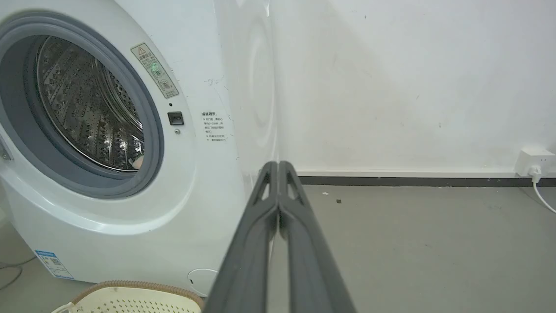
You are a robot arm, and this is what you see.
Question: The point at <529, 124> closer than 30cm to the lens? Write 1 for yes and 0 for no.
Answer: 0

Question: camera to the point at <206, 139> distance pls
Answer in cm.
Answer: 36.7

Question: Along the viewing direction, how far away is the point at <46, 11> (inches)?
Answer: 12.7

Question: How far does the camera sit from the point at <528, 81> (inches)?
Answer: 29.0

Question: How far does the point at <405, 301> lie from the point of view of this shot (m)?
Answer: 0.579

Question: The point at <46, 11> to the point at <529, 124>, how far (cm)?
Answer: 129.4

